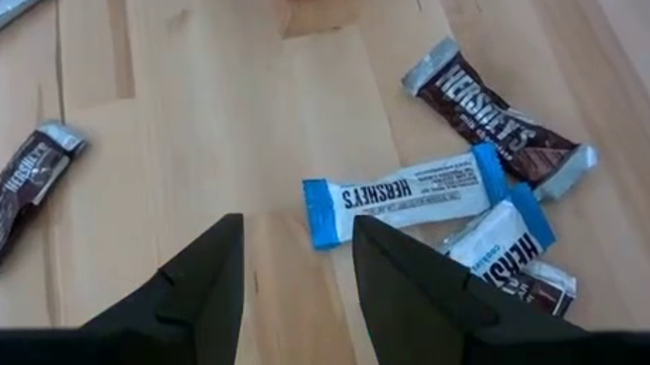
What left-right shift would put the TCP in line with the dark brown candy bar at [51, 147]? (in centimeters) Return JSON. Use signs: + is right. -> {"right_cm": -12.3}
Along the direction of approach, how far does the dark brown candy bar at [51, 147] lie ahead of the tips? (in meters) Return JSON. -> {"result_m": 0.138}
